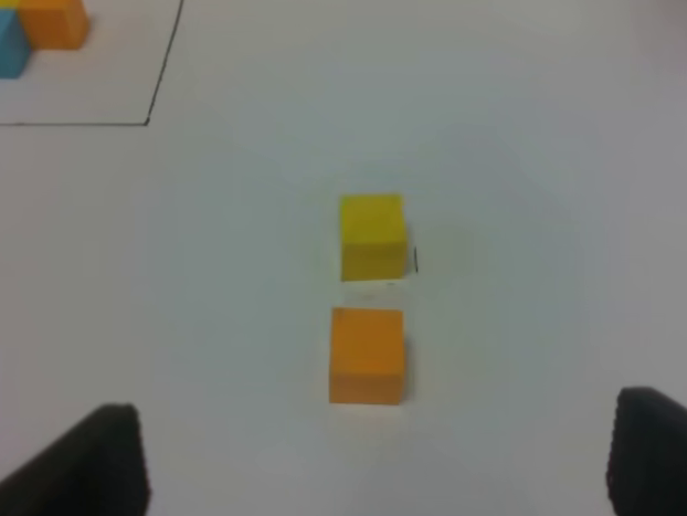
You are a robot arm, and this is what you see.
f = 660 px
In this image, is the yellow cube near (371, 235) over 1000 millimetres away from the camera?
no
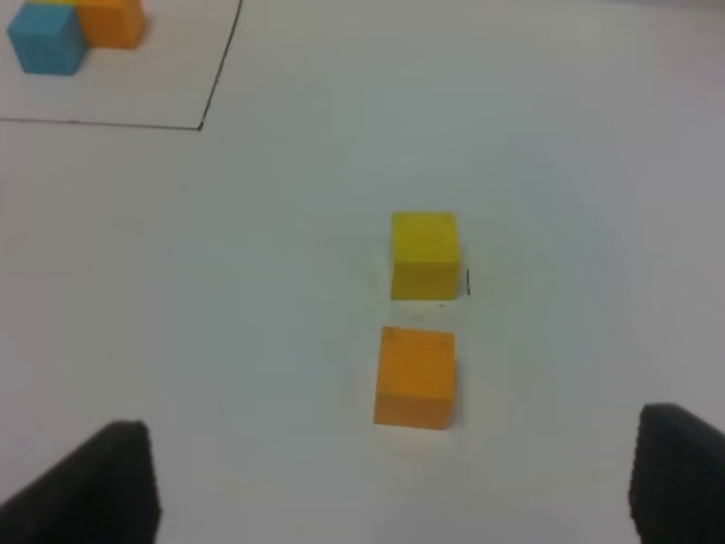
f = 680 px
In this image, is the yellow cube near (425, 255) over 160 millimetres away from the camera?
yes
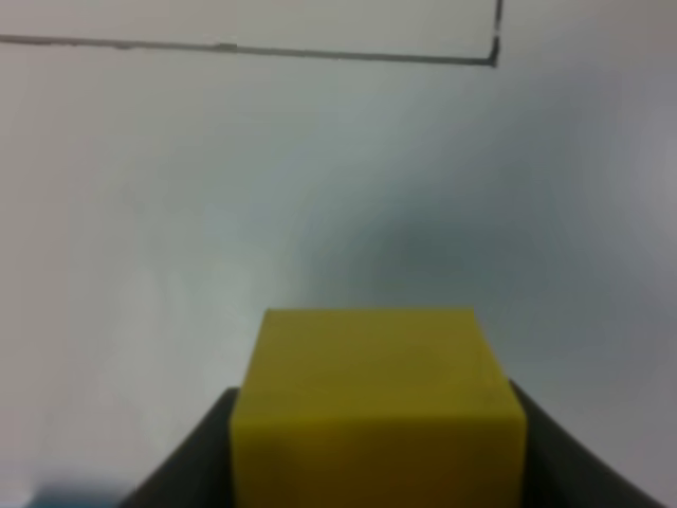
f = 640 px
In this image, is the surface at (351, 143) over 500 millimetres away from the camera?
no
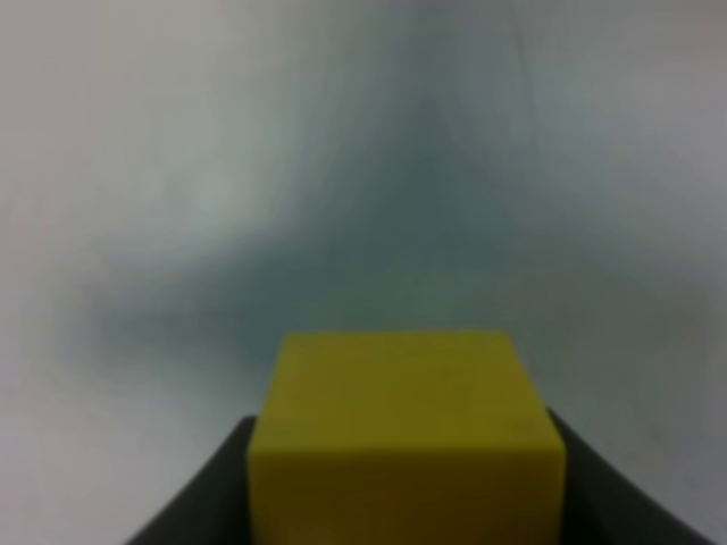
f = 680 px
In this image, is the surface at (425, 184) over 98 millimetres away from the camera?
yes
